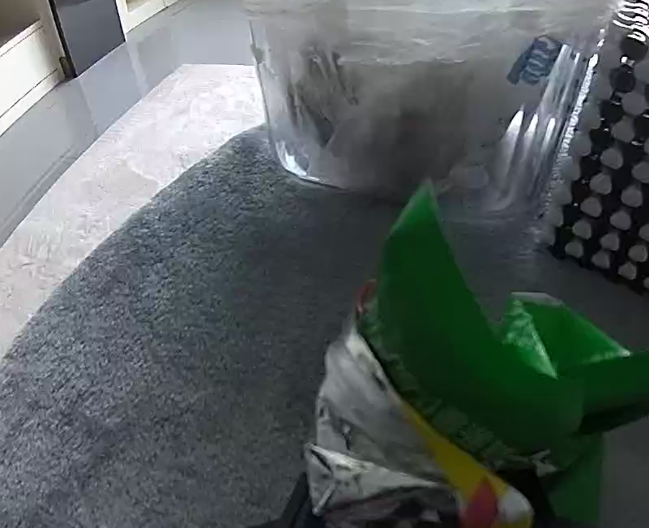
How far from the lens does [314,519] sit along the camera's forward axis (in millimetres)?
92

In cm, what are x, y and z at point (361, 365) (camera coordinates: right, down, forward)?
(0.6, 1.8, 8.5)

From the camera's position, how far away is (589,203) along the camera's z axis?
0.556 ft

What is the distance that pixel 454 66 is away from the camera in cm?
16.1

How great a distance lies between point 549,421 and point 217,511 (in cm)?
10.4

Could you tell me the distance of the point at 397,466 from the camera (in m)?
0.082

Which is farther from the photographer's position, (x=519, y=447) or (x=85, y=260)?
(x=85, y=260)

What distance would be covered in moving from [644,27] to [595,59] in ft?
0.072

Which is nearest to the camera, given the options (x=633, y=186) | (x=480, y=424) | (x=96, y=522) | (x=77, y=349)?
(x=480, y=424)

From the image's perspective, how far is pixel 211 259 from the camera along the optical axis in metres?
0.201

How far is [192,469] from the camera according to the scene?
143 millimetres

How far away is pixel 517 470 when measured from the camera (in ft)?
0.270

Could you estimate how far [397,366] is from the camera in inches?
3.13

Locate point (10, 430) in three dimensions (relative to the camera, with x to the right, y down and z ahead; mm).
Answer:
(-126, 55, 158)

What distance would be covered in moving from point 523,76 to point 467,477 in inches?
5.43

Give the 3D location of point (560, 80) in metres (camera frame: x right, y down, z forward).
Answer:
(0.079, -0.069, 0.156)

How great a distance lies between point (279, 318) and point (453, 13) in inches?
4.69

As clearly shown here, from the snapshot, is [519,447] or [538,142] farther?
[538,142]

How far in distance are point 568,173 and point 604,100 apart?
0.034m

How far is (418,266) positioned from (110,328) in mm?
151

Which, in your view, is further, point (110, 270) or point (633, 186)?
point (110, 270)

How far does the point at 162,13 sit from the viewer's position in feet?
5.685

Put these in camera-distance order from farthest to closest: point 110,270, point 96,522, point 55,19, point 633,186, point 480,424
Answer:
point 55,19 → point 110,270 → point 633,186 → point 96,522 → point 480,424
